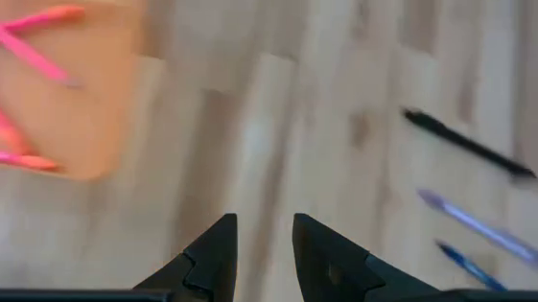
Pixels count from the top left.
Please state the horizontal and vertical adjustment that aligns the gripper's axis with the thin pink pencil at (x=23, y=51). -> Move 208 millimeters left and 66 millimeters up.
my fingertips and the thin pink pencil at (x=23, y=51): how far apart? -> I estimate 297 millimeters.
